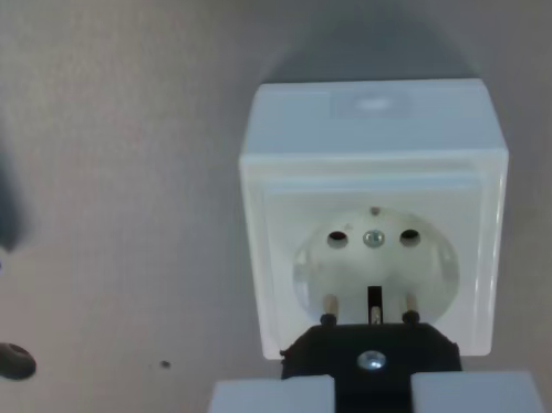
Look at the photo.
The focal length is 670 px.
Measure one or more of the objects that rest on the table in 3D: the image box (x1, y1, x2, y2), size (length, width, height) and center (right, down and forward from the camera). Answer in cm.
- white power socket: [240, 80, 508, 359]; [6.0, 5.8, 5.0]; [2.6, 0.1, 17.9] cm

